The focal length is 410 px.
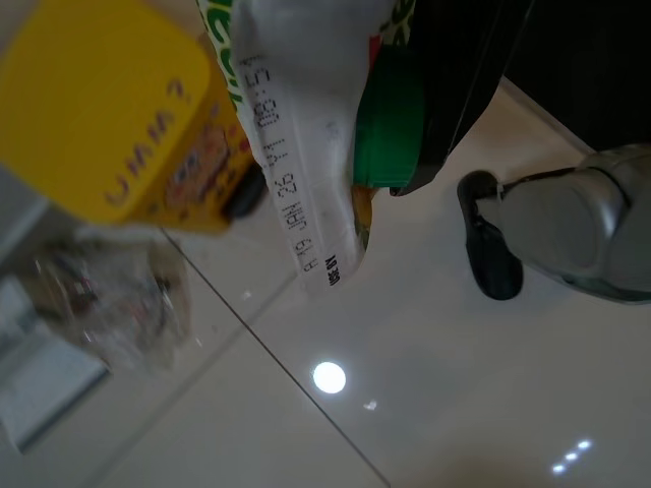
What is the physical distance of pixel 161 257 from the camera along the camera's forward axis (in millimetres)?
671

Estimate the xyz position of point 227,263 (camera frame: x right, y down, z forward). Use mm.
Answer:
(-161, 41, 675)

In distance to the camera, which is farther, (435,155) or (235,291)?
(235,291)

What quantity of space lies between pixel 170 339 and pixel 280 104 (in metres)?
0.669

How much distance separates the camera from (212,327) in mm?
670

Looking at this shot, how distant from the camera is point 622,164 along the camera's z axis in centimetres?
25.8

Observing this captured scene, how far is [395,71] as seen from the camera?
7.2cm

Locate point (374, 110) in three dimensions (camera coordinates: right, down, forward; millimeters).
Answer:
(9, -23, 73)

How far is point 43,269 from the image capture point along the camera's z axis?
623 mm

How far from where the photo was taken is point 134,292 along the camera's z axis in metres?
0.646

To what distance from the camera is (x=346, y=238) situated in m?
0.081

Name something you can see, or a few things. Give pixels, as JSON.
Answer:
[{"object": "yellow snack packet", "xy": [112, 132]}]

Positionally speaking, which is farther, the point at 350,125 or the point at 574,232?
the point at 574,232

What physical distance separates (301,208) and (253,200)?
1.965 ft

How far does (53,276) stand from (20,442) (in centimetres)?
27.3

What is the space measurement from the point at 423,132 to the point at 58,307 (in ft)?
2.332

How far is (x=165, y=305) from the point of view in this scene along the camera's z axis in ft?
2.171
